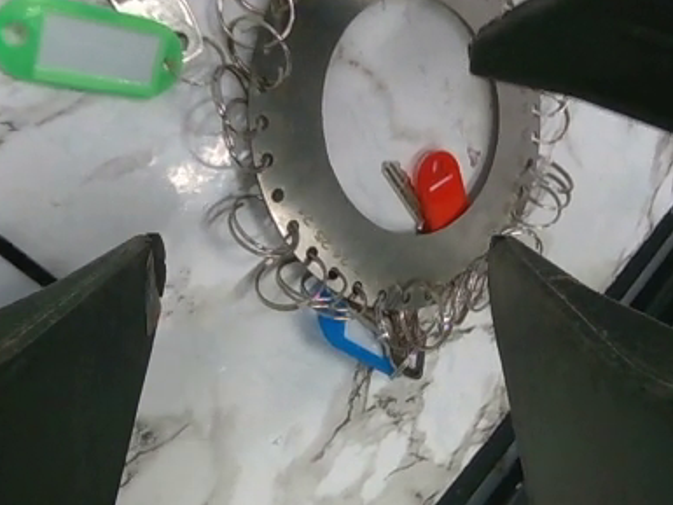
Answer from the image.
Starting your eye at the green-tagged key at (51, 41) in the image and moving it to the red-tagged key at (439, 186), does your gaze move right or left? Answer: right
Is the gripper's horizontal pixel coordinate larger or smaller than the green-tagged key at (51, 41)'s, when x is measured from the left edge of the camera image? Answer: larger
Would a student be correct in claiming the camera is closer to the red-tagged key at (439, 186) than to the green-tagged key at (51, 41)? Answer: no
